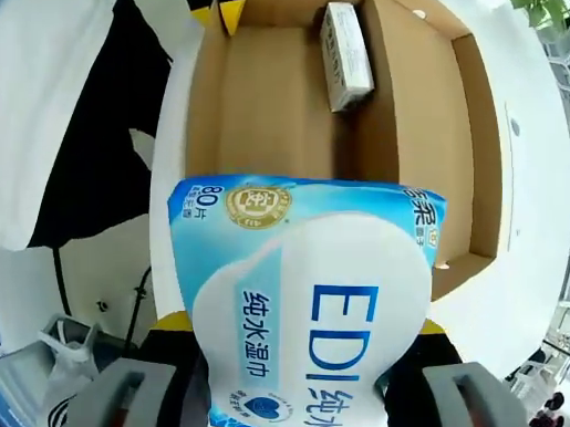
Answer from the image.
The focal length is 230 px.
**How far into the scene is the surface at (x=186, y=233), counting from the camera? Roughly is fine. Say it as you would aloud.**
seven centimetres

**How far into the scene is the open shoe box at (x=272, y=105), counting from the camera? Roughly is fine. Say it as you would aloud.**
twenty-four centimetres

**How far into the scene is the blue wipes pack at (x=306, y=303), counting from the camera? Roughly is fine. Say it as you would aloud.**
six centimetres

